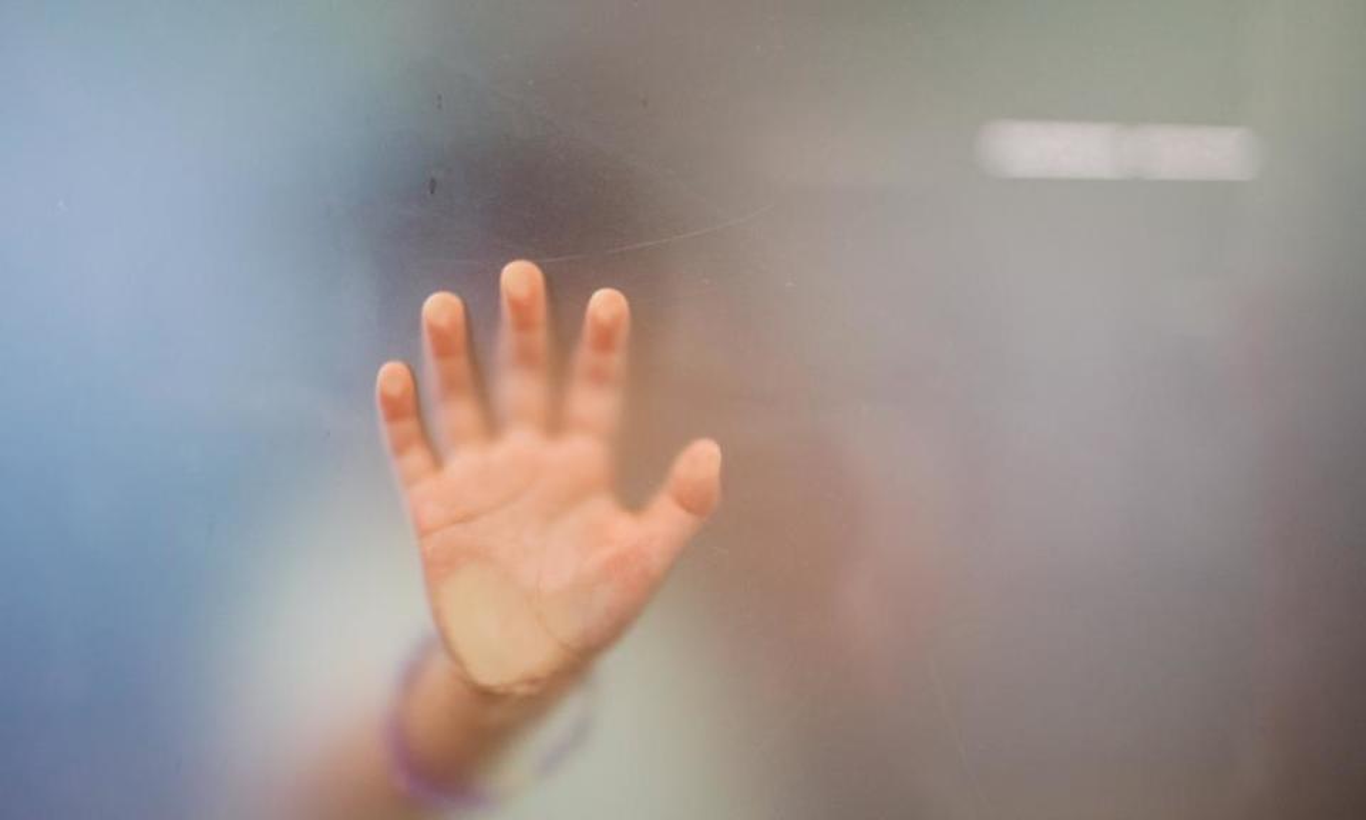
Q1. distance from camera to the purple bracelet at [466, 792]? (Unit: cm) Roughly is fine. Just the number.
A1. 42

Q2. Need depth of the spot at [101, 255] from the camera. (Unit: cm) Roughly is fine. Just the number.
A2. 42

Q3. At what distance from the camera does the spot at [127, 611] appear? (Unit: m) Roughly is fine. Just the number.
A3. 0.42

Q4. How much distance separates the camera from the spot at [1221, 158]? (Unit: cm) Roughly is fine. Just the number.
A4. 42

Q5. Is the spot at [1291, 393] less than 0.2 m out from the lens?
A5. no

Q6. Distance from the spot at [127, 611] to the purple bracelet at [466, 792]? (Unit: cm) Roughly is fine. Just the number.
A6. 12

